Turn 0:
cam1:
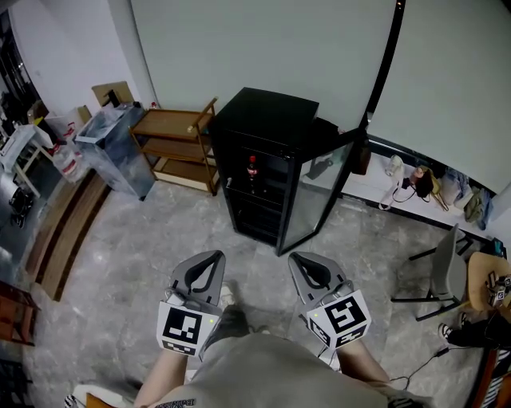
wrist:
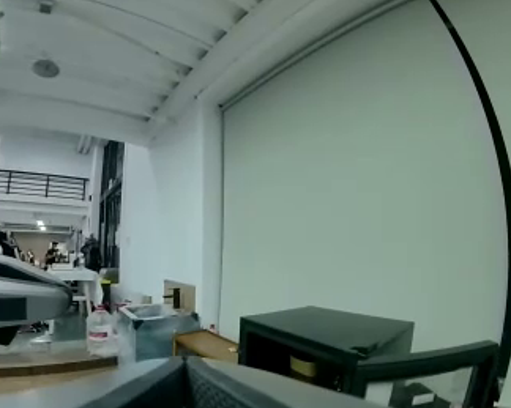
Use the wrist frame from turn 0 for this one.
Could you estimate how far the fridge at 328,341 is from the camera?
1.6 feet
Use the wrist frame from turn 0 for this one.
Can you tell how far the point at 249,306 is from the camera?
5.4 feet
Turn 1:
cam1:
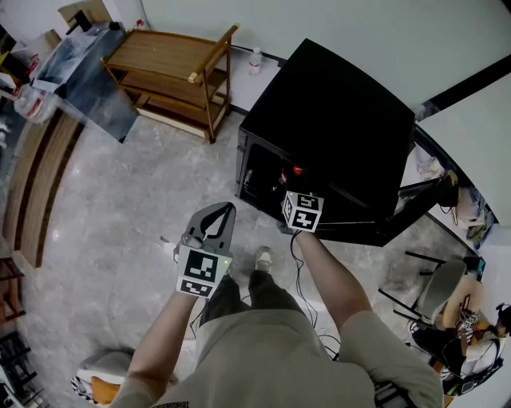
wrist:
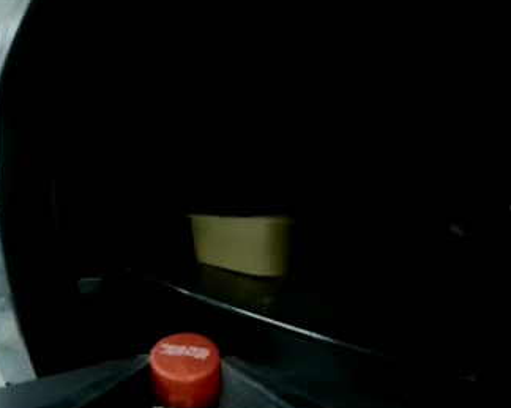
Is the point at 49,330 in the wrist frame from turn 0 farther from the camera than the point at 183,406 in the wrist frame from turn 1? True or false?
True
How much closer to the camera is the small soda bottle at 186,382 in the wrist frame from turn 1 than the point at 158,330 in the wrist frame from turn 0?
4.4 feet
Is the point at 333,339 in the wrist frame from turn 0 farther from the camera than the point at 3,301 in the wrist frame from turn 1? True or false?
False
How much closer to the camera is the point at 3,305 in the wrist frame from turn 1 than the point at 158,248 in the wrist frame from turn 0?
5.7 feet
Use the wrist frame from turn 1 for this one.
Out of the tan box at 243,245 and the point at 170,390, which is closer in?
The point at 170,390
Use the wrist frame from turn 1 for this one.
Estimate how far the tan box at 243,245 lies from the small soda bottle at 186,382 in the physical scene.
0.4 feet
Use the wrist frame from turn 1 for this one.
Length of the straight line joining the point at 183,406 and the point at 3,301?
4.1 feet
